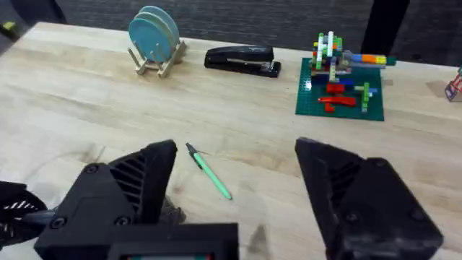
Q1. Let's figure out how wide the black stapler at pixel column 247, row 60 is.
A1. approximately 2.4 inches

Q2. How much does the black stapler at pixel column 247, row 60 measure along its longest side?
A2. approximately 6.7 inches

